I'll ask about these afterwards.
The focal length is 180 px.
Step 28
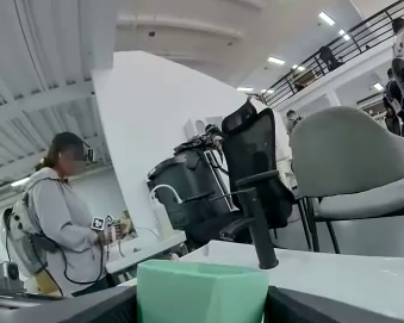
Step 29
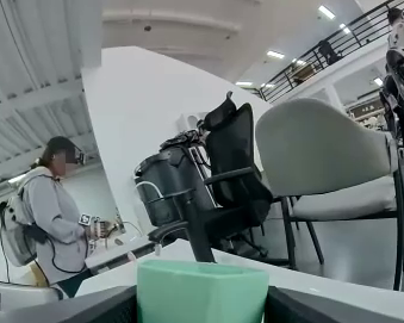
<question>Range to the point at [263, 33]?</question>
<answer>The point at [263, 33] sits about 5.40 meters away.</answer>
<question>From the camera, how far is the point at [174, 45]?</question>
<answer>Roughly 5.66 meters from the viewpoint.</answer>
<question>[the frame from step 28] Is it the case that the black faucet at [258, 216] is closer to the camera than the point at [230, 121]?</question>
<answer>yes</answer>
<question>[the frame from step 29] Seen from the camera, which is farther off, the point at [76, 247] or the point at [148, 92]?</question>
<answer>The more distant is the point at [148, 92].</answer>
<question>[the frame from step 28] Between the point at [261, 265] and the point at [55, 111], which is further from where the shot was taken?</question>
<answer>The point at [55, 111] is farther.</answer>
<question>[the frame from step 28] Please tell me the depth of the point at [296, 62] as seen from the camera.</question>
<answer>The depth is 5.56 meters.</answer>
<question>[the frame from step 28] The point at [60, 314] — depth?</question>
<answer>About 0.04 meters.</answer>
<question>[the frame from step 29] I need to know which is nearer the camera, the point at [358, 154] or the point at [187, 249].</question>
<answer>The point at [358, 154] sits closer.</answer>
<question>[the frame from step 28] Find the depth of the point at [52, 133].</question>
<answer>Roughly 2.65 meters.</answer>
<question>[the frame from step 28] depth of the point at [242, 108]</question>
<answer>Around 1.25 meters.</answer>
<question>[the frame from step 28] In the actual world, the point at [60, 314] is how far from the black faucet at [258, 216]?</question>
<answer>I'd say 0.35 meters.</answer>
